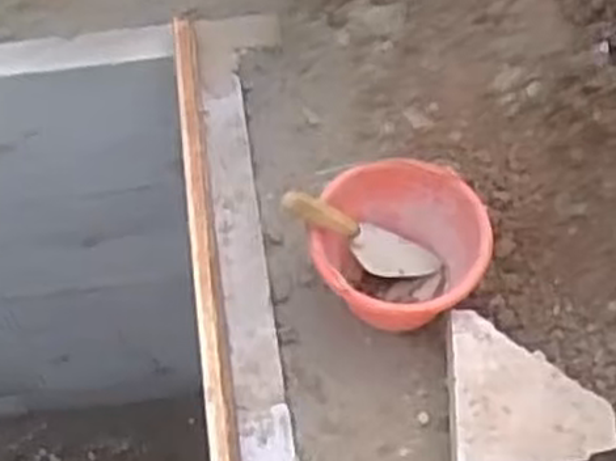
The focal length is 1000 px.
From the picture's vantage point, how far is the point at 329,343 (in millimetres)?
1425

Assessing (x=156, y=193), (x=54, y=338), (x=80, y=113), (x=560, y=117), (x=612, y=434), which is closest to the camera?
(x=612, y=434)

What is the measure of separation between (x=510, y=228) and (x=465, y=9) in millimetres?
471

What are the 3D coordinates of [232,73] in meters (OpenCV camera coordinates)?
(-0.123, -0.256, 1.625)

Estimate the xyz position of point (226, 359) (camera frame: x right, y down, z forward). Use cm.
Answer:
(-11.1, 17.5, 134.8)

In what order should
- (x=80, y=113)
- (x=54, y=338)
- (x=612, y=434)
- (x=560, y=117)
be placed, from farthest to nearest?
(x=54, y=338) → (x=80, y=113) → (x=560, y=117) → (x=612, y=434)

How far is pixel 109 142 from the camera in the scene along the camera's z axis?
1842 millimetres

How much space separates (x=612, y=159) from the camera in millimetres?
1492

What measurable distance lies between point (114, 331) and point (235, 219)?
1066 mm

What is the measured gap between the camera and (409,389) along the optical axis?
1398mm

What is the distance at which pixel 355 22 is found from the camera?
1.782 meters

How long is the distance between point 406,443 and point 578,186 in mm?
463

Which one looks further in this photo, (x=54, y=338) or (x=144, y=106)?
(x=54, y=338)

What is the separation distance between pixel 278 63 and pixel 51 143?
45.9 cm

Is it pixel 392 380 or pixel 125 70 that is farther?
pixel 125 70

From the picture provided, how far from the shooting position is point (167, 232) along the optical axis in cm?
212.3

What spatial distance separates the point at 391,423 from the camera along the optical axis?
137.1 cm

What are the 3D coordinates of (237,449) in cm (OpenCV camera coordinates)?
(-9.0, 28.1, 127.5)

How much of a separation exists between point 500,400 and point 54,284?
1.262m

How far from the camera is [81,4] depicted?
1710mm

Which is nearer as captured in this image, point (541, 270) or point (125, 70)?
point (541, 270)

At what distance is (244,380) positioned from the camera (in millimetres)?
1395

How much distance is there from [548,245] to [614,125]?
209mm
